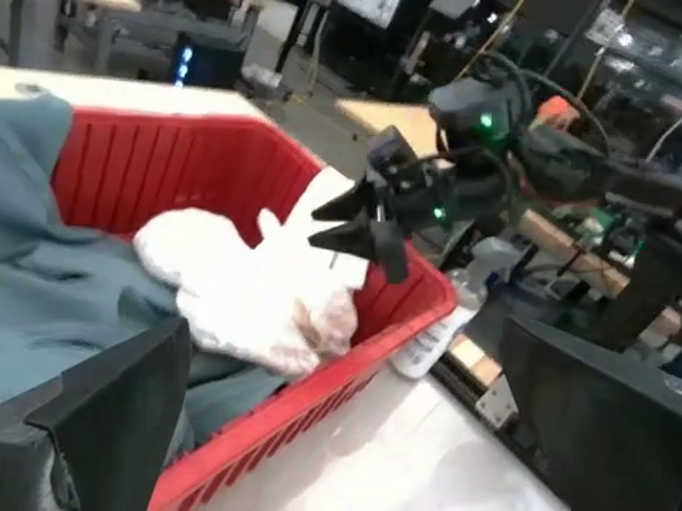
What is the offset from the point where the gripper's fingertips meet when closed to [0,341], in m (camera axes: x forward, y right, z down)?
(0.138, -0.198, 0.029)

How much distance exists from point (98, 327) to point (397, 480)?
1.453 ft

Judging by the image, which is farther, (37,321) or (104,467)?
(37,321)

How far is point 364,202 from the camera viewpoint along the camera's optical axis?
504 mm

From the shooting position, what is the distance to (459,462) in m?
0.696

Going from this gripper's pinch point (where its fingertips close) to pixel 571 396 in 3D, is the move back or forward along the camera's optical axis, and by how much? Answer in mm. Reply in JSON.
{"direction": "back", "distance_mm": 25}

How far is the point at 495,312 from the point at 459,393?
74.39 inches

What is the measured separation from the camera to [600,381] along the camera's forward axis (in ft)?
0.256

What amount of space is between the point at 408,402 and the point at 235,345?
376 millimetres

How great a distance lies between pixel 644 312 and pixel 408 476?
369 mm

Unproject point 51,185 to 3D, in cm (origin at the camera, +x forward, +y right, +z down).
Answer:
(55.0, -36.6, -8.9)

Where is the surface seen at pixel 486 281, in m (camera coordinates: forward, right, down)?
(0.718, 0.219, 0.040)

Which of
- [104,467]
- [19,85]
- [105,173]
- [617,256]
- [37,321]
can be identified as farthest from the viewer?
[617,256]

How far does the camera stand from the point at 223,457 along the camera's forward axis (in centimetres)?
30.2

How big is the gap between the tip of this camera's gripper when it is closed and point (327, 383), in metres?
0.302

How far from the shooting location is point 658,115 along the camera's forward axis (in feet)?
11.897

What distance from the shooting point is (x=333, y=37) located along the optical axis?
164.99 inches

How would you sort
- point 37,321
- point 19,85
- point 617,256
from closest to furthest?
point 37,321, point 19,85, point 617,256

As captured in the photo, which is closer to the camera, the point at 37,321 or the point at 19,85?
the point at 37,321

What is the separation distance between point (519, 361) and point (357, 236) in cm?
37.6

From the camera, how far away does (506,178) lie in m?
0.431

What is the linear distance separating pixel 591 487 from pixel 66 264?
472mm

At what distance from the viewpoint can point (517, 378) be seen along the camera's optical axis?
3.99 inches

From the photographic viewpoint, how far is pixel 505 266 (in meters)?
0.682

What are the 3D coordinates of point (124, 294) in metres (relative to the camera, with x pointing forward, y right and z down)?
(0.430, -0.211, 0.038)

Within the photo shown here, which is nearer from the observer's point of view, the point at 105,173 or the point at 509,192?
the point at 509,192

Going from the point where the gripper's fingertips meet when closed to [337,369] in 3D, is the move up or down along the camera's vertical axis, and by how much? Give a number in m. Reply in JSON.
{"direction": "down", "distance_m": 0.083}
